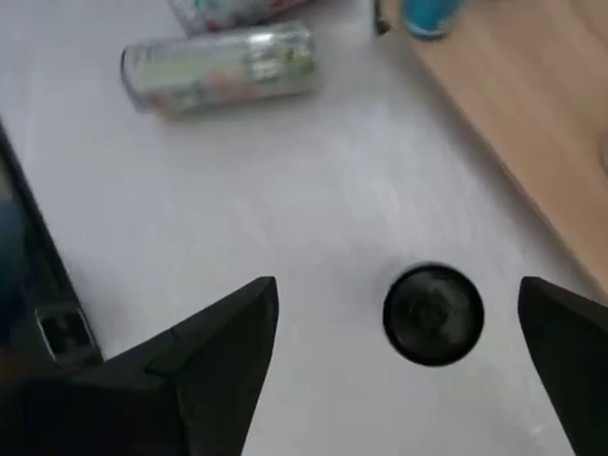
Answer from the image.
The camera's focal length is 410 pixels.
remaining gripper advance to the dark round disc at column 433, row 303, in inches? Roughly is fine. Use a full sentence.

Along the gripper's pointing direction, the dark round disc at column 433, row 303 lies ahead of the fingertips by 4 inches.

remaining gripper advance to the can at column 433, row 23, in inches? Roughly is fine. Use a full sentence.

Along the gripper's pointing direction, the can at column 433, row 23 lies ahead of the fingertips by 10 inches.

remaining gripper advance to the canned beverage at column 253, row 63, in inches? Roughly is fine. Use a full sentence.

Along the gripper's pointing direction, the canned beverage at column 253, row 63 lies ahead of the fingertips by 11 inches.

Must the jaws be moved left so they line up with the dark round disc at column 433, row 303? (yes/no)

no

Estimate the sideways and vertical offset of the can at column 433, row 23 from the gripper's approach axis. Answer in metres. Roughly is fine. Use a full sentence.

To line the gripper up with the can at column 433, row 23 in its own frame, it should move 0.04 metres to the right and 0.09 metres up.

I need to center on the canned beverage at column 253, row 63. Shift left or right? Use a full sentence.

With respect to the fingers, the canned beverage at column 253, row 63 is located on the left.

